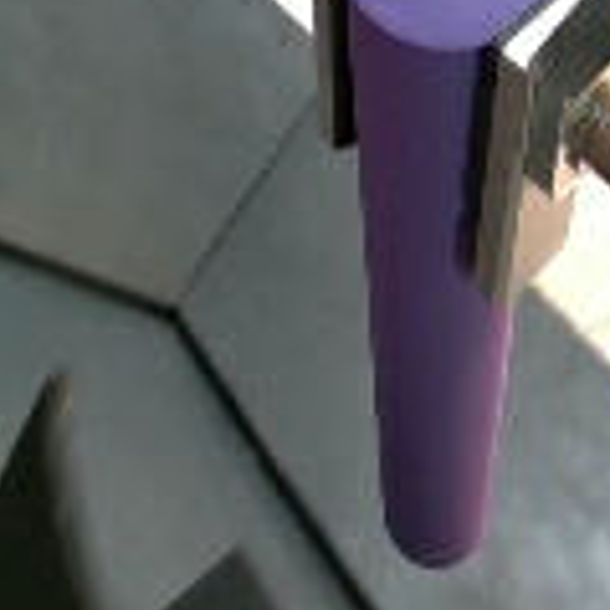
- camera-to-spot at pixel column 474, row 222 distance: 132 millimeters
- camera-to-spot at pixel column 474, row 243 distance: 136 millimeters
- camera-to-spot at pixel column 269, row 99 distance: 604 millimeters
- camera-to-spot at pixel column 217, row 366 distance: 486 millimeters
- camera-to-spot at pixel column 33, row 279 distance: 438 millimeters
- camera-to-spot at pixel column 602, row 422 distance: 453 millimeters
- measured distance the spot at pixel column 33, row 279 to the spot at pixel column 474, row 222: 350 millimeters
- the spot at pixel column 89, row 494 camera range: 331 millimeters
